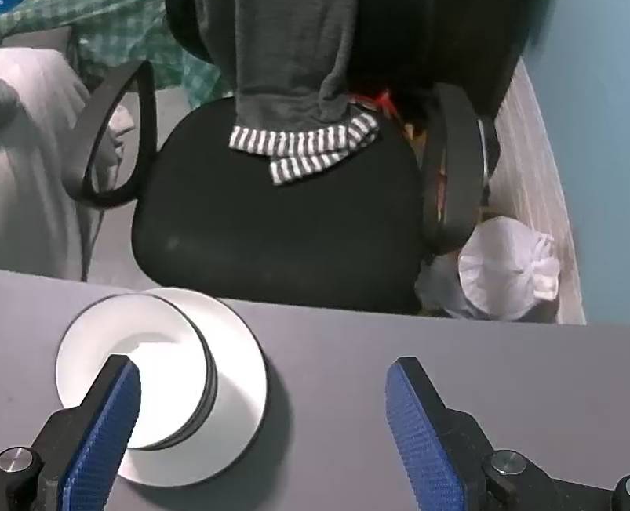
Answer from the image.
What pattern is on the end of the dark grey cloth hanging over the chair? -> Dark and white stripes
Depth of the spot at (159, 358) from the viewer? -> 0.316 m.
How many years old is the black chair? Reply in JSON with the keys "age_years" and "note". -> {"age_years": null, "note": "The chair's age can't be told from the photo."}
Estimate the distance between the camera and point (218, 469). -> 0.341 m.
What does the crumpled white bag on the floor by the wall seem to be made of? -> Thin plastic
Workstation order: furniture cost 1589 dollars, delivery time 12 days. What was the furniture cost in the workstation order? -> The furniture cost was 1589 dollars.
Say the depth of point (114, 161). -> 1.320 m.
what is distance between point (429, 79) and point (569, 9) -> 0.417 m.
